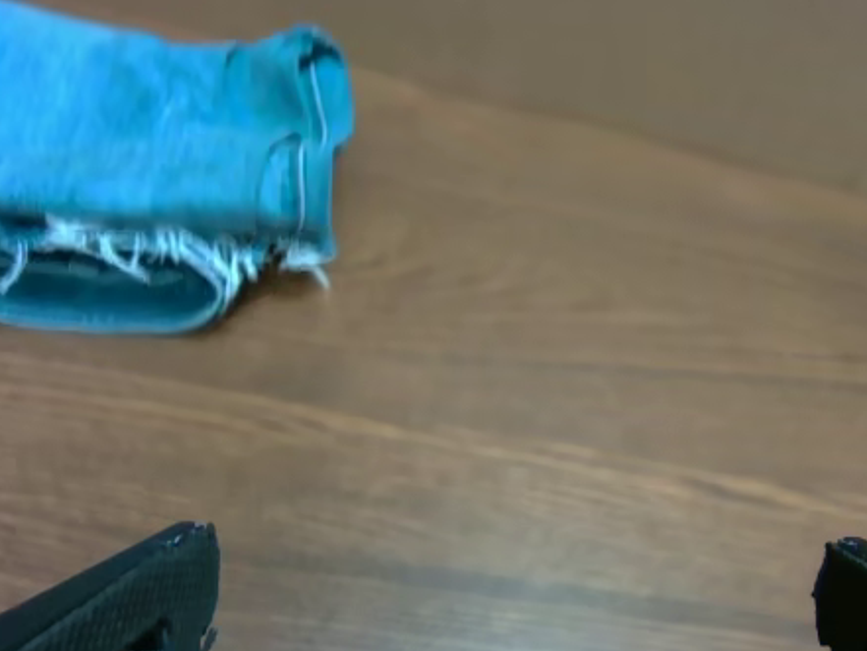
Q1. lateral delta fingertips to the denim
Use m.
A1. 0.192 to the left

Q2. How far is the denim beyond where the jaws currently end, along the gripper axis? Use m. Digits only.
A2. 0.234

